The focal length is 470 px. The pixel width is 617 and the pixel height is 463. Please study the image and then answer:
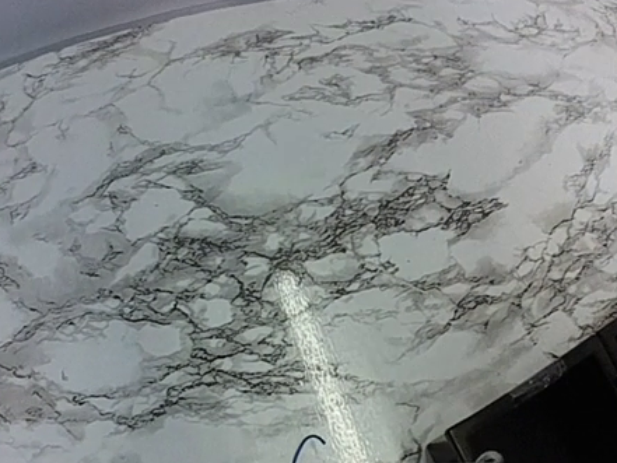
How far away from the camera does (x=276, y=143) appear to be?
1.300 feet

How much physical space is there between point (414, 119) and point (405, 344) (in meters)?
0.211

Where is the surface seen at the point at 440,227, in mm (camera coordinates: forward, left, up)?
(368, -105, 4)

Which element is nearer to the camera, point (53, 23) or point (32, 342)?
point (32, 342)

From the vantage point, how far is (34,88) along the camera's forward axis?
417 mm

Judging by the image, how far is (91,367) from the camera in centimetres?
29.8

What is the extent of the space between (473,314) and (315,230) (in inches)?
5.35

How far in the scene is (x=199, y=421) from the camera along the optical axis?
28.8 centimetres

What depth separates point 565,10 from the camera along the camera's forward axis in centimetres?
55.7

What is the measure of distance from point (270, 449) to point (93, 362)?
0.138m

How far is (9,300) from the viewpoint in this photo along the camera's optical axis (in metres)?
0.315

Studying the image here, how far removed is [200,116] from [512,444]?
365mm

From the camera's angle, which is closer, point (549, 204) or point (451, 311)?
point (451, 311)

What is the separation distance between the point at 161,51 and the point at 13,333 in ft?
0.996

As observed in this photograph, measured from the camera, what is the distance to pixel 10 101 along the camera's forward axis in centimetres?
40.8

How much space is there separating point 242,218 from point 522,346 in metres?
0.235

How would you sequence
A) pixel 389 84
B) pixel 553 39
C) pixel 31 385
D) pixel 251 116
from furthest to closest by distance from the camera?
pixel 553 39 → pixel 389 84 → pixel 251 116 → pixel 31 385

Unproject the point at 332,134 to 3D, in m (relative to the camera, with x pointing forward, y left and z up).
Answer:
(0.405, -0.020, 0.084)

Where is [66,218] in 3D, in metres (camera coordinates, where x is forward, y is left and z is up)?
(0.351, 0.197, 0.012)

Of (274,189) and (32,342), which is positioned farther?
(274,189)

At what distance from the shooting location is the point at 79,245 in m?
0.341

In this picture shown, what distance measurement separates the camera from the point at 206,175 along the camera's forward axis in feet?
1.236

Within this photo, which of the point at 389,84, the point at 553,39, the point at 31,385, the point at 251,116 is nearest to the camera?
the point at 31,385
